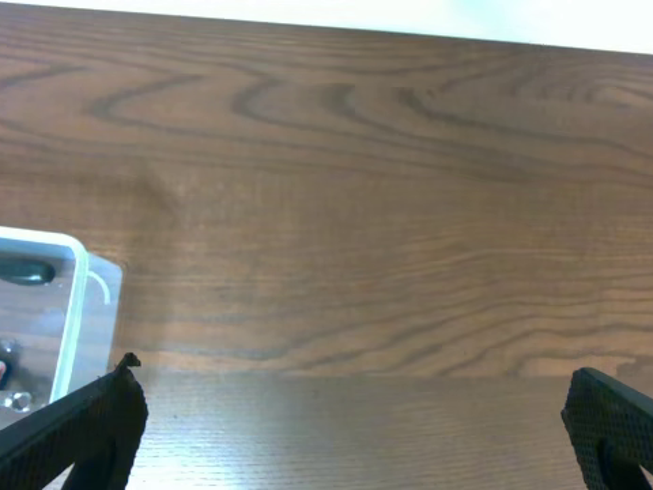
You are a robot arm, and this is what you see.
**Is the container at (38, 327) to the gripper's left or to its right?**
It's left for the container at (38, 327).

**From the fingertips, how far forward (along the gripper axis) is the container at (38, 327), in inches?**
About 9.7 inches, forward only.

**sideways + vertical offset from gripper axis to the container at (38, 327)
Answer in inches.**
Move the gripper 10.9 inches to the left and 6.1 inches down.

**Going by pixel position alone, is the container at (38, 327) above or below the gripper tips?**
In the picture, the container at (38, 327) is above the gripper tips.

